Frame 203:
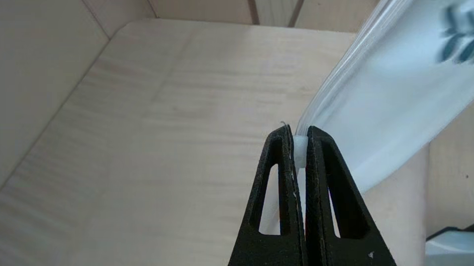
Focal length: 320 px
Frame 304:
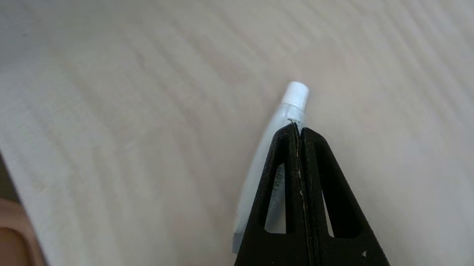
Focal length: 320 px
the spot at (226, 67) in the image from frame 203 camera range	34 cm
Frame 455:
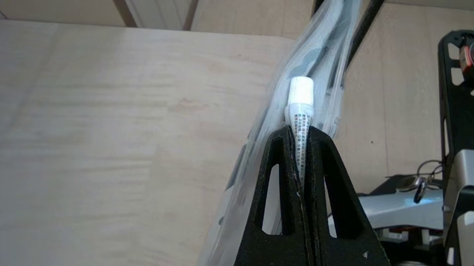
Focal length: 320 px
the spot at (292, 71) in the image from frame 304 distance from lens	14 cm
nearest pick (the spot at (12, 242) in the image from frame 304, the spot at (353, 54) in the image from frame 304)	The spot at (353, 54) in the image from frame 304
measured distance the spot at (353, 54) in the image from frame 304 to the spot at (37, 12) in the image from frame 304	15 cm
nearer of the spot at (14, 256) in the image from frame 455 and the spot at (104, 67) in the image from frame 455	The spot at (14, 256) in the image from frame 455
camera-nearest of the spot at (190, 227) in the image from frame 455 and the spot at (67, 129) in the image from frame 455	The spot at (190, 227) in the image from frame 455
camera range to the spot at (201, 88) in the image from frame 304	14 cm
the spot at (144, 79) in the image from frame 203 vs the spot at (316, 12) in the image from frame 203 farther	The spot at (316, 12) in the image from frame 203
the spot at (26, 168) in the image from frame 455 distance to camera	28 cm
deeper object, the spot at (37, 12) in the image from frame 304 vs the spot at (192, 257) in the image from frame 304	The spot at (37, 12) in the image from frame 304
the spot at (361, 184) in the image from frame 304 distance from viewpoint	13 cm
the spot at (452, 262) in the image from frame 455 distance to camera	37 cm
